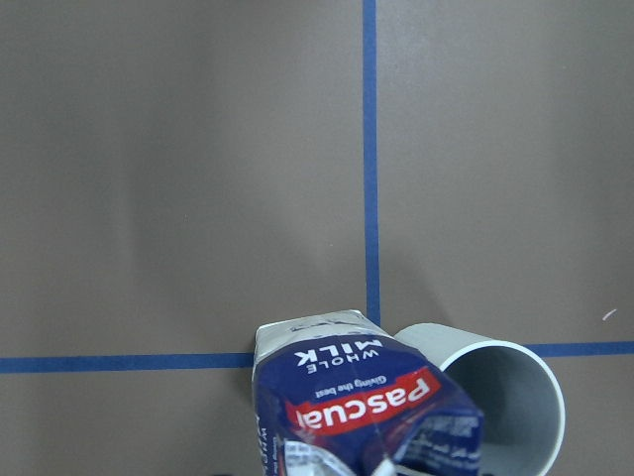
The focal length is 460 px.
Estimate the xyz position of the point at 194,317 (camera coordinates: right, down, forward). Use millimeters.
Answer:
(-84, 53, 314)

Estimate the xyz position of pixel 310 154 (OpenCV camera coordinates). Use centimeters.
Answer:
(-0.5, -6.2, 33.0)

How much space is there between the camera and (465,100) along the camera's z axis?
1.146 feet

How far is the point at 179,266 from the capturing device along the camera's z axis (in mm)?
314

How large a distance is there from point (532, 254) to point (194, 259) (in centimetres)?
25.2

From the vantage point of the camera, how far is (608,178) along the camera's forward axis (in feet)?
1.198

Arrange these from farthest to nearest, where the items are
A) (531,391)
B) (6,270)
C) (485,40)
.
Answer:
(485,40) > (6,270) > (531,391)

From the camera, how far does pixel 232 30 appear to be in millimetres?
325

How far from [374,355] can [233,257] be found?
0.523 feet

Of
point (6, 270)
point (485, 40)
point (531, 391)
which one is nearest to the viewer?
point (531, 391)

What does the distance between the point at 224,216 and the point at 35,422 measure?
18.0 centimetres

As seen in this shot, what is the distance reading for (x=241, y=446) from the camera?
0.315 meters

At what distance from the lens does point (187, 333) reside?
0.313 meters

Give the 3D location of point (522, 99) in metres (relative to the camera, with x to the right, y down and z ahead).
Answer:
(0.159, -0.109, 0.357)

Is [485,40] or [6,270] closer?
[6,270]

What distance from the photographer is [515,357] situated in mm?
257

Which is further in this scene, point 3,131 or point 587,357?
point 587,357

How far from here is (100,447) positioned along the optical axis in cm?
30.2

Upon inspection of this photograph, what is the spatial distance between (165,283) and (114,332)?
4.6 centimetres

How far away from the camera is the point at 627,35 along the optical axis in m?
0.373

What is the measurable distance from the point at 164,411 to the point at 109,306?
0.079m

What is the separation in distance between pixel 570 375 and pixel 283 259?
238 mm

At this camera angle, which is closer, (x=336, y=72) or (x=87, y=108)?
(x=87, y=108)
